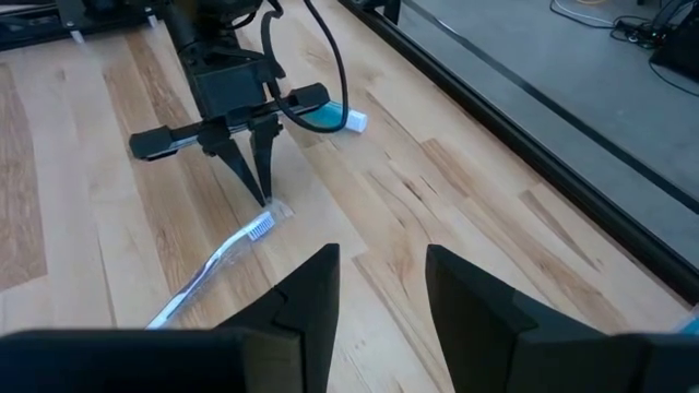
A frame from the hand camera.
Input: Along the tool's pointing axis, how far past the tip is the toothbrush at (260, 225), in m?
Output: Approximately 0.222 meters.
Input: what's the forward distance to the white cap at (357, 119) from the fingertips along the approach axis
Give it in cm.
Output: Close to 33.5 centimeters.
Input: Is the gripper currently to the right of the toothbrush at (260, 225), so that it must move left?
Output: yes
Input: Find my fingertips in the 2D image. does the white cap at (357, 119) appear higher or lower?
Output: The white cap at (357, 119) is higher in the 2D image.
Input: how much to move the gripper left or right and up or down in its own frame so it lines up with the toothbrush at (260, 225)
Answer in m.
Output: Go 0.099 meters left and 0.092 meters down.
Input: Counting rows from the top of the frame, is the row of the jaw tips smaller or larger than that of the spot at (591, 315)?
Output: The row number is smaller for the jaw tips.
